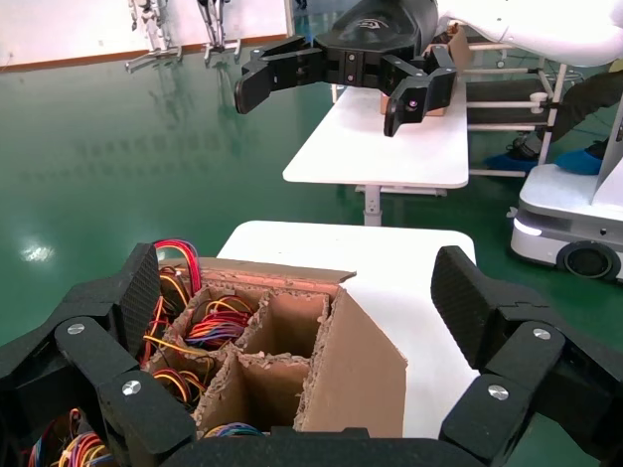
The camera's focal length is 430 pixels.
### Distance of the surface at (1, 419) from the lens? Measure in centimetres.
8.1

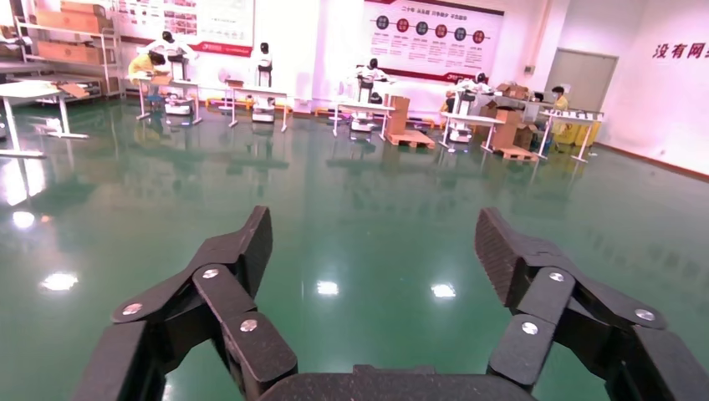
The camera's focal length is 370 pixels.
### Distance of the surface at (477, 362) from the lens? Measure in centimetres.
187.1

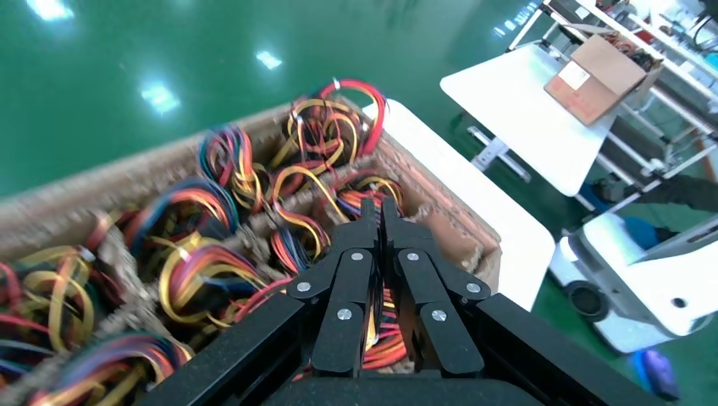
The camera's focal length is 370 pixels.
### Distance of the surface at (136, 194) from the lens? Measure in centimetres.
27.8

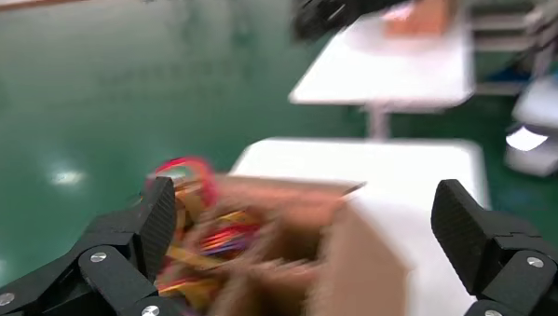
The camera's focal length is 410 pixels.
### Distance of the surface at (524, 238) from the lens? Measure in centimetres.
11.6

